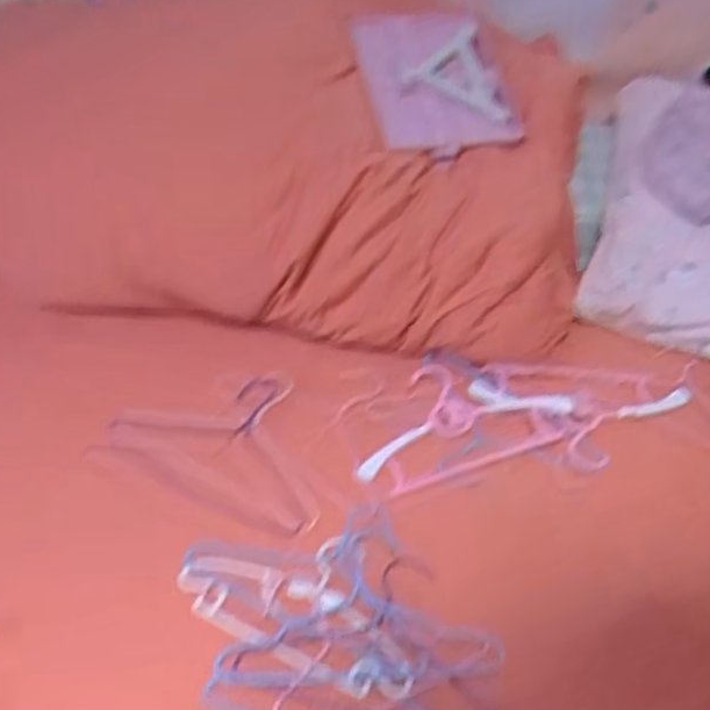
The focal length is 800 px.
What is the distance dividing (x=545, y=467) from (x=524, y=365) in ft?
0.543

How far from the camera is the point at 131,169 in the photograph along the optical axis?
1.169 meters

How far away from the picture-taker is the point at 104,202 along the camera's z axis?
1.209 m

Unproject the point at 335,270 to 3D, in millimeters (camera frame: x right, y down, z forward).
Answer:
(-25, -108, 1066)

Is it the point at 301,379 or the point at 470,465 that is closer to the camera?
the point at 470,465

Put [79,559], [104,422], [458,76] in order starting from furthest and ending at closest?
[458,76] > [104,422] > [79,559]

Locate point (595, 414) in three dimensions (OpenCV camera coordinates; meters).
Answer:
(0.315, 0.078, 1.022)

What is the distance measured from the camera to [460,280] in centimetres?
105.4

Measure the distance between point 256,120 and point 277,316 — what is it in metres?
0.262

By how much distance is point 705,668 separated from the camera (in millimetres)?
801

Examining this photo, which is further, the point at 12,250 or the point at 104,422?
the point at 12,250

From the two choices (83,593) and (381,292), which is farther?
(381,292)

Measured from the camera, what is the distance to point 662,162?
1.158 meters

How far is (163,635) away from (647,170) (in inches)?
35.75

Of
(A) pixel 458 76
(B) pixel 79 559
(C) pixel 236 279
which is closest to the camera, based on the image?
(B) pixel 79 559

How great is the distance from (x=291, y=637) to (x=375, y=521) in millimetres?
179

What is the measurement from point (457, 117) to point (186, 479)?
2.000 feet

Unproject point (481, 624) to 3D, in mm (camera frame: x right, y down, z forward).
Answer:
(135, 288, 817)

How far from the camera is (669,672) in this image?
781mm

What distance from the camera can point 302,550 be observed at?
90.2cm

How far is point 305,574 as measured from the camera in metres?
0.870

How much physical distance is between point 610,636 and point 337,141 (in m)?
0.707

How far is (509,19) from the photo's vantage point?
47.27 inches
